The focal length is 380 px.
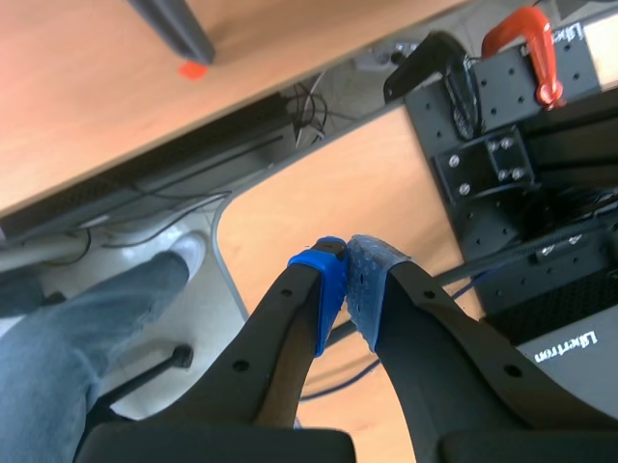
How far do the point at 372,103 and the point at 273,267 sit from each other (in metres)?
0.806

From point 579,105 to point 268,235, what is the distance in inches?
11.21

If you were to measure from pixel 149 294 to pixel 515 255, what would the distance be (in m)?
0.774

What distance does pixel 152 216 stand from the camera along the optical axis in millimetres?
1061

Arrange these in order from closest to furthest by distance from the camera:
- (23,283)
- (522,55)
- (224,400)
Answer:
(224,400), (522,55), (23,283)

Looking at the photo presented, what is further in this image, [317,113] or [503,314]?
[317,113]

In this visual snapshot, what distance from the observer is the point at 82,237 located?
955 millimetres

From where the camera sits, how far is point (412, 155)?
393 millimetres

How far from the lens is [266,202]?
1.294ft

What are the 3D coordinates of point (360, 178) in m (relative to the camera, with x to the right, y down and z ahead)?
(0.050, -0.062, 0.394)

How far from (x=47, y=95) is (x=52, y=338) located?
43.6 centimetres

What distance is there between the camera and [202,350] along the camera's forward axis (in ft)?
3.656

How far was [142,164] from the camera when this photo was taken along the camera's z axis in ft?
1.782

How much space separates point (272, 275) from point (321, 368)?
0.385ft

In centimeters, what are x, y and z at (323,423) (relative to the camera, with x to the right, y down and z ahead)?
(1.2, 20.8, 42.4)

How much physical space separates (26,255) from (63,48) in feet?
1.789

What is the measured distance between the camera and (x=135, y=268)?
0.920 m

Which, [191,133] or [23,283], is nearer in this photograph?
[191,133]

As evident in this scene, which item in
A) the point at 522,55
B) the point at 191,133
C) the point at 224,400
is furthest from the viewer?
the point at 191,133

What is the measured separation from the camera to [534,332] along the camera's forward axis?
0.349 metres

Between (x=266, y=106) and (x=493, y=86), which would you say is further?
(x=266, y=106)

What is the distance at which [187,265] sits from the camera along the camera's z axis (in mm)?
1062

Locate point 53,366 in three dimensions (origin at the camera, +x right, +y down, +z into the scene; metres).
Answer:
(-0.421, 0.207, 0.612)
